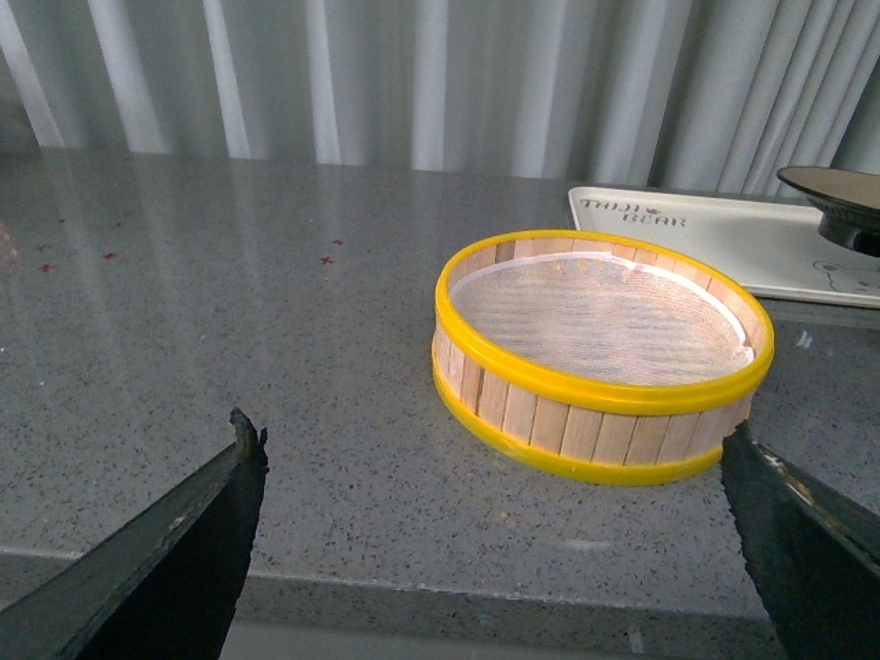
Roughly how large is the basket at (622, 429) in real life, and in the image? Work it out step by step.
Actual size ≈ 18.2 cm
Opposite edges: (437, 325), (754, 389)
Size in pixels = sqrt((754 - 437)^2 + (389 - 325)^2) = 323 px
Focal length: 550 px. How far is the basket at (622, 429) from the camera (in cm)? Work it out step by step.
Distance = focal length * actual size / size in pixels = 550 * 18.2 / 323 = 31.0 cm
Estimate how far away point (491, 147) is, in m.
0.808
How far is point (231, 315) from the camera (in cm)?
44.3
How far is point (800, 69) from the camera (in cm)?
68.8
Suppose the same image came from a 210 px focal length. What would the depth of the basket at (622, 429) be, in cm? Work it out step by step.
Distance = focal length * actual size / size in pixels = 210 * 18.2 / 323 = 11.8 cm
